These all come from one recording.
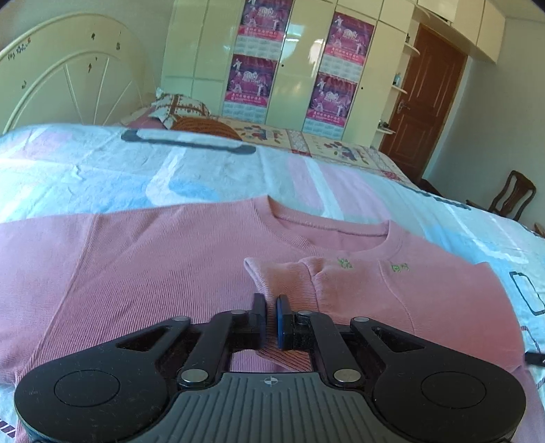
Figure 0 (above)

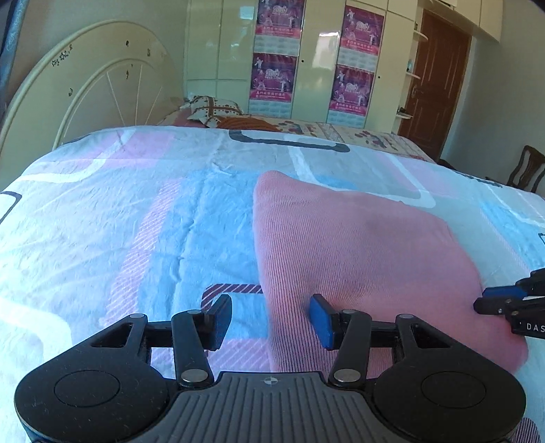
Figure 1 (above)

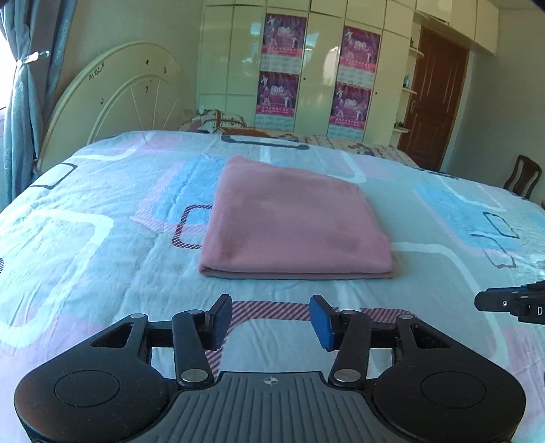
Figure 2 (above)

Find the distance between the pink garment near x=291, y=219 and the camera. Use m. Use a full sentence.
The camera depth at the pink garment near x=291, y=219 is 0.3 meters.
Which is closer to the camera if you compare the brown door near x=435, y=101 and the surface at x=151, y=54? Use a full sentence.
Between the surface at x=151, y=54 and the brown door near x=435, y=101, the nearer to the camera turns out to be the surface at x=151, y=54.
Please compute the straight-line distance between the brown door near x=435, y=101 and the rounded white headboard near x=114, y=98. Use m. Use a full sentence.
The straight-line distance between the brown door near x=435, y=101 and the rounded white headboard near x=114, y=98 is 3.5 meters.
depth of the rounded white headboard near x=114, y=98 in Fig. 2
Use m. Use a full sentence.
From where the picture was taken, the rounded white headboard near x=114, y=98 in Fig. 2 is about 0.9 meters away.
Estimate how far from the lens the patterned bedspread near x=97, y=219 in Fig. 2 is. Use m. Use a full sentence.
From where the picture was taken, the patterned bedspread near x=97, y=219 in Fig. 2 is about 0.3 meters away.
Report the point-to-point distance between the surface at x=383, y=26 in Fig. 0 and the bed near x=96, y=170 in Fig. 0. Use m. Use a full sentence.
Between the surface at x=383, y=26 in Fig. 0 and the bed near x=96, y=170 in Fig. 0, the distance is 2.5 meters.
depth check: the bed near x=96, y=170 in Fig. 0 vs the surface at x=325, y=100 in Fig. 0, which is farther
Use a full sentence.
Of the pair the bed near x=96, y=170 in Fig. 0 and the surface at x=325, y=100 in Fig. 0, the one farther out is the surface at x=325, y=100 in Fig. 0.
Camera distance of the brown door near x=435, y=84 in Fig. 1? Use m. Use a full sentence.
From where the picture was taken, the brown door near x=435, y=84 in Fig. 1 is about 2.5 meters away.
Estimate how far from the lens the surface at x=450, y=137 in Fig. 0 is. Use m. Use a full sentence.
The camera's distance to the surface at x=450, y=137 in Fig. 0 comes out to 2.7 meters.
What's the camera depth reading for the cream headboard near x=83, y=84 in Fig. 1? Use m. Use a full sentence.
Relative to the camera, the cream headboard near x=83, y=84 in Fig. 1 sits at a depth of 0.6 meters.
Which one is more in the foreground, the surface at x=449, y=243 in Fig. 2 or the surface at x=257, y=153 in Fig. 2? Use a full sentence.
Of the surface at x=449, y=243 in Fig. 2 and the surface at x=257, y=153 in Fig. 2, the lower depth value goes to the surface at x=449, y=243 in Fig. 2.
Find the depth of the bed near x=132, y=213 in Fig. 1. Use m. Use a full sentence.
Measured from the camera, the bed near x=132, y=213 in Fig. 1 is 0.3 meters away.
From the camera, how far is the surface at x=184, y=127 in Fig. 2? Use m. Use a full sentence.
The camera is separated from the surface at x=184, y=127 in Fig. 2 by 1.7 meters.
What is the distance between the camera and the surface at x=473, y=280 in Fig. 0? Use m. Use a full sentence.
Measured from the camera, the surface at x=473, y=280 in Fig. 0 is 0.3 meters away.
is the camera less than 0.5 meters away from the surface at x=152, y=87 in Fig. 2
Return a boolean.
false
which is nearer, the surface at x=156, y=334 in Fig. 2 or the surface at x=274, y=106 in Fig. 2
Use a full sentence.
Between the surface at x=156, y=334 in Fig. 2 and the surface at x=274, y=106 in Fig. 2, the one more in the foreground is the surface at x=156, y=334 in Fig. 2.
